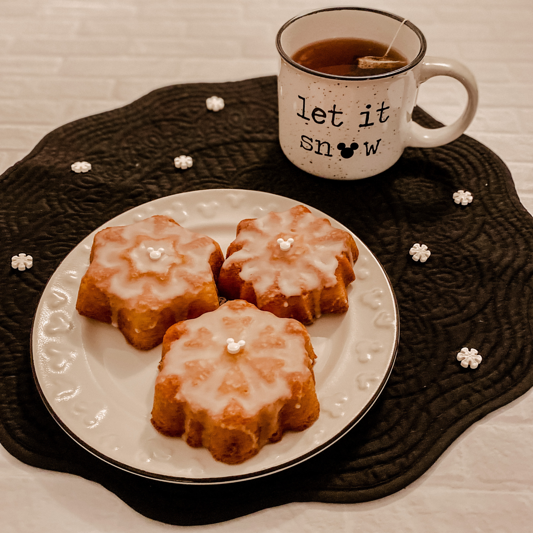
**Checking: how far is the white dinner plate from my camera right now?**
~49 centimetres

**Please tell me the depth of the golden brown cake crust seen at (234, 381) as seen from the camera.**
~45 centimetres

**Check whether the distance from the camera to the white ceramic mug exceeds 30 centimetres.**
yes

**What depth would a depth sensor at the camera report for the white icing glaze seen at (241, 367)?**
~46 centimetres

